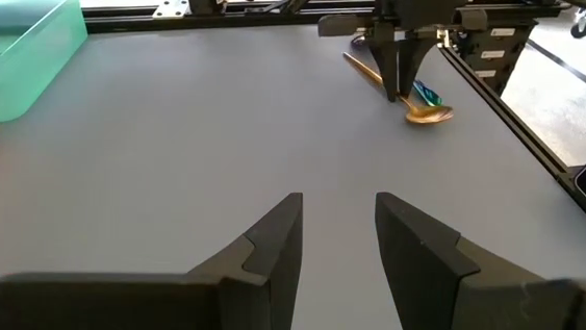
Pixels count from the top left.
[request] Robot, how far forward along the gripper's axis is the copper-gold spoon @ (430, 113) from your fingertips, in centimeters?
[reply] 26.4 cm.
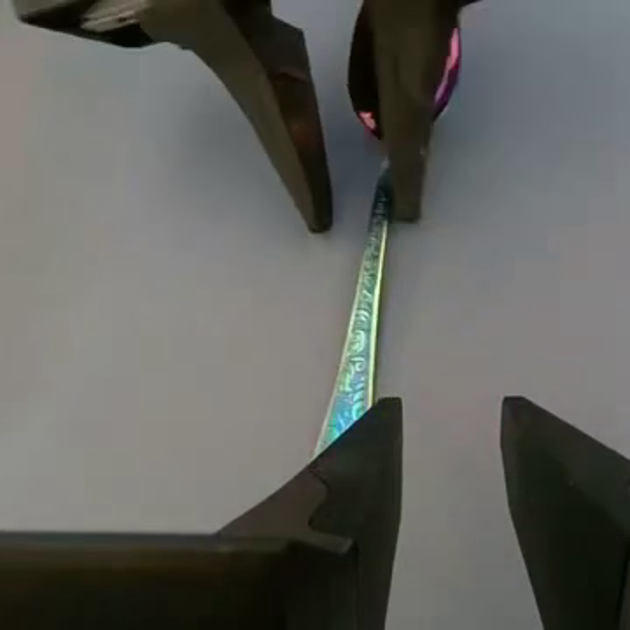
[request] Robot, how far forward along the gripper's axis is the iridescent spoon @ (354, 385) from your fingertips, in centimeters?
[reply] 5.5 cm.
